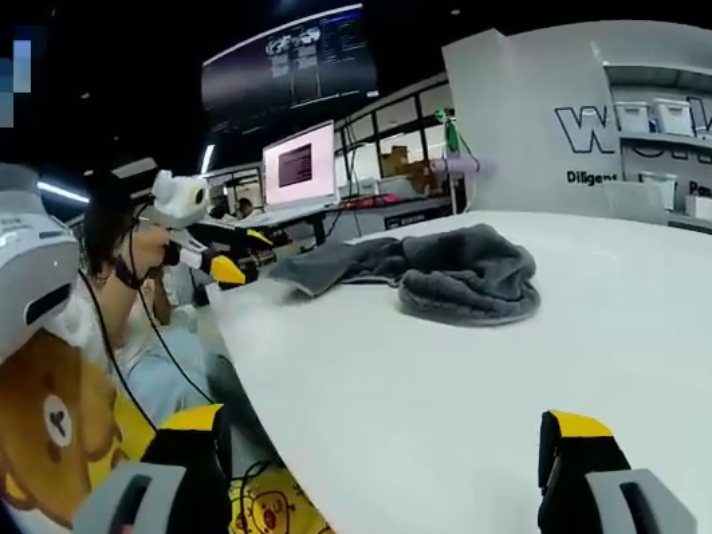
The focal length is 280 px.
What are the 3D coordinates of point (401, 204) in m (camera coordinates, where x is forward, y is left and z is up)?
(2.450, -0.397, 0.554)

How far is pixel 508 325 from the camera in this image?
0.873ft

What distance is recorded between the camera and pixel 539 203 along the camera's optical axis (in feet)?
7.320

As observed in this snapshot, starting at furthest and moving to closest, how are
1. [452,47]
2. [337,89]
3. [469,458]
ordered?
[452,47], [337,89], [469,458]

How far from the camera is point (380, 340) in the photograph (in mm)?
295

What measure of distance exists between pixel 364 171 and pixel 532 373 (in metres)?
4.933

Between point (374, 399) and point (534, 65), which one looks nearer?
point (374, 399)

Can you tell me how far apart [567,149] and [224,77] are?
102.34 inches

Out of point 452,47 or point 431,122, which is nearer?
point 452,47

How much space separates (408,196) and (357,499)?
2.819 meters

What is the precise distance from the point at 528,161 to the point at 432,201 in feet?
3.450

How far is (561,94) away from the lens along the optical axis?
1690 mm

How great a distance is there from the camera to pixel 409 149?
3868 mm

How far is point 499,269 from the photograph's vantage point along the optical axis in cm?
28.9

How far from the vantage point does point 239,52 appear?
0.697 meters

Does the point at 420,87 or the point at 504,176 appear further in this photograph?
the point at 420,87

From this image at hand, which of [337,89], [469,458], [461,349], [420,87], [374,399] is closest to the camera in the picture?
[469,458]

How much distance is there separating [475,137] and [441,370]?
2.957 meters

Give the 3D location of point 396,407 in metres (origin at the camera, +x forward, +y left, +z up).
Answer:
(0.192, -0.028, -0.105)

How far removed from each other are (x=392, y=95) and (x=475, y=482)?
4664 millimetres

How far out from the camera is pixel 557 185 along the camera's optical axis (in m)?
2.036

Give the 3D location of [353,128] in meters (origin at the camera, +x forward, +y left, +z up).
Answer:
(4.775, 0.100, 2.548)

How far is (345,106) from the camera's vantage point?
745 millimetres
